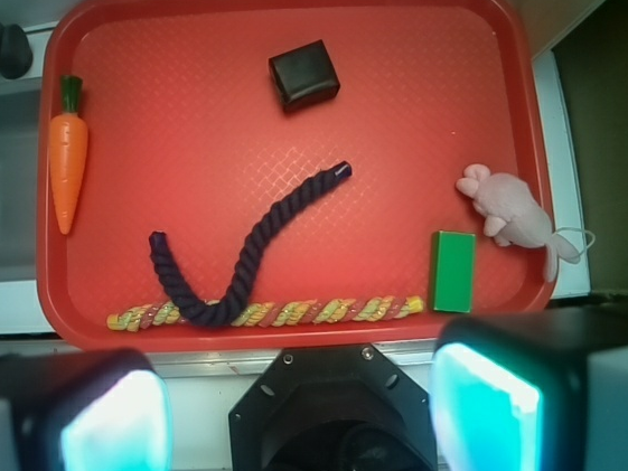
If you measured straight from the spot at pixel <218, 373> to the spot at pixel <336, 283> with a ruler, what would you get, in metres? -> 0.118 m
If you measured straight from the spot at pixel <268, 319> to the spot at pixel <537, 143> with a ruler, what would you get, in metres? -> 0.258 m
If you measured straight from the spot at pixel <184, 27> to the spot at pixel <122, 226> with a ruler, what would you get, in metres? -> 0.178 m
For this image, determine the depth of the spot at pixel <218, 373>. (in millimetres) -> 288 mm
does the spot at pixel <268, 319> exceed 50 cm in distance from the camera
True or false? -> False
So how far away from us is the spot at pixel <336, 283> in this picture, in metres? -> 0.292 m
